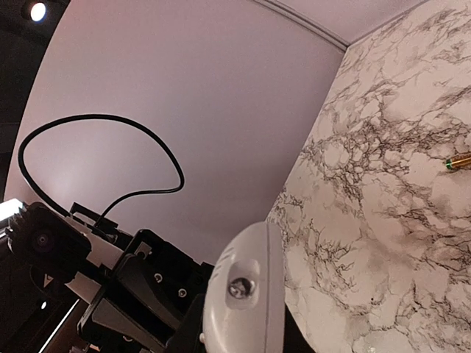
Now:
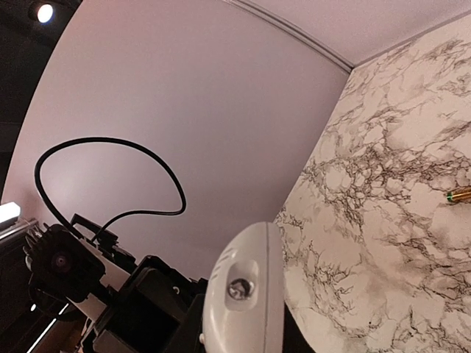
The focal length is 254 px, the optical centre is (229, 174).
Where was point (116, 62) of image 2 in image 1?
[110, 52]
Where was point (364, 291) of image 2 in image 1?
[366, 267]
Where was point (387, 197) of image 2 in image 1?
[385, 169]
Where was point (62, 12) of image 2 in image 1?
[54, 9]
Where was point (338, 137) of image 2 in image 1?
[335, 114]
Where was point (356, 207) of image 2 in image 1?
[355, 181]
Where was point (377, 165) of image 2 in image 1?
[375, 139]
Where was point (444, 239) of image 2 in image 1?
[445, 208]
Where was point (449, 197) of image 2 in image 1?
[448, 164]
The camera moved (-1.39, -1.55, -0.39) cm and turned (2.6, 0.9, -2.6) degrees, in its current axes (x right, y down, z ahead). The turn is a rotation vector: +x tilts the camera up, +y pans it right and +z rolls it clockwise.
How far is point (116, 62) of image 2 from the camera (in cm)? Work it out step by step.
In image 1: (110, 52)
Lens distortion: too large to triangulate
Depth by eye ≈ 69.3 cm
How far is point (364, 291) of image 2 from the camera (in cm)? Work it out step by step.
In image 1: (366, 267)
Lens distortion: too large to triangulate
Depth by eye ≈ 26.4 cm
